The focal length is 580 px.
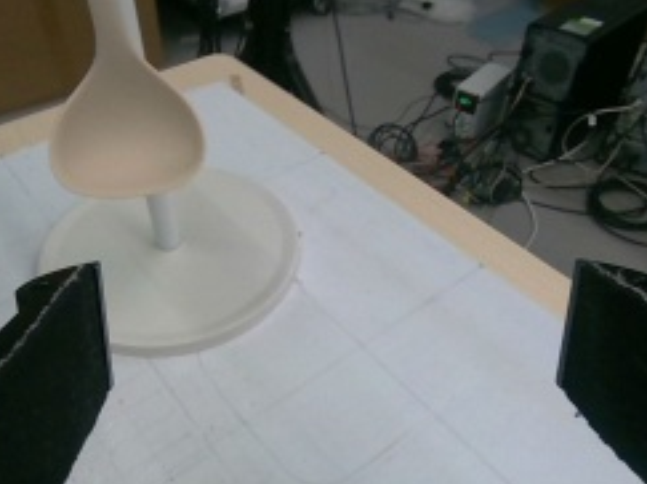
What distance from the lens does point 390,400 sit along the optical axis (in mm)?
378

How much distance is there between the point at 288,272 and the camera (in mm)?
444

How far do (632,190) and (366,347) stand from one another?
58.30 inches

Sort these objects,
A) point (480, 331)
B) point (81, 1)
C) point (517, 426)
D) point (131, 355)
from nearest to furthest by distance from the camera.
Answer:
1. point (517, 426)
2. point (131, 355)
3. point (480, 331)
4. point (81, 1)

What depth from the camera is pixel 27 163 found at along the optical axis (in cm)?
55.6

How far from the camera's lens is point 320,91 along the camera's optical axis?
2.032 meters

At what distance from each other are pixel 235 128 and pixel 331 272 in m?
0.231

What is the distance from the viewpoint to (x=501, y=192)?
160.8cm

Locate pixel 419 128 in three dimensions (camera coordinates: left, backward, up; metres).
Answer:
(-0.291, -1.840, 0.348)

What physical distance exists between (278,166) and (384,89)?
61.96 inches

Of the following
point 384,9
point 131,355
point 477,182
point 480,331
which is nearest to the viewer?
point 131,355

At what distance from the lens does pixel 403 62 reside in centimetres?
219.6

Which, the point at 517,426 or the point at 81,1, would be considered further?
the point at 81,1

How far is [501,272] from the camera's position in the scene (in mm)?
476

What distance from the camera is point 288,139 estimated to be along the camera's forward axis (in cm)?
60.0

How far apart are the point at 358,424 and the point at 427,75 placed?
1933mm

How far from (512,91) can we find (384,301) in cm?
141.2

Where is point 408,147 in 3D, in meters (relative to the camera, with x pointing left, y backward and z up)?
(-0.243, -1.730, 0.274)

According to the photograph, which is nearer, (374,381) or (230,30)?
(374,381)

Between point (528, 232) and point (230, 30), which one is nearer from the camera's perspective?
point (528, 232)

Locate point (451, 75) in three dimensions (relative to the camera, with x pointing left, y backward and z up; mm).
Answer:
(-439, -2093, 579)

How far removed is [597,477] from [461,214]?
0.259 meters

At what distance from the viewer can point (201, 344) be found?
15.58 inches
